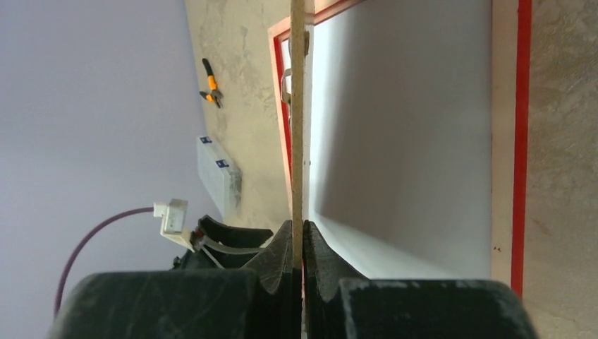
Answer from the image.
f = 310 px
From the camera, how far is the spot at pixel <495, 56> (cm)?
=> 22.7
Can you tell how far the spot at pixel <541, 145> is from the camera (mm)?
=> 215
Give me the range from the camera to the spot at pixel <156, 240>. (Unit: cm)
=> 85.4
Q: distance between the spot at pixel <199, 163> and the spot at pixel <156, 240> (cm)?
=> 24.9
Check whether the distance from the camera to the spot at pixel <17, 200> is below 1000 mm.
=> yes
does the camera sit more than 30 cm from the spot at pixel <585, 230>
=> no
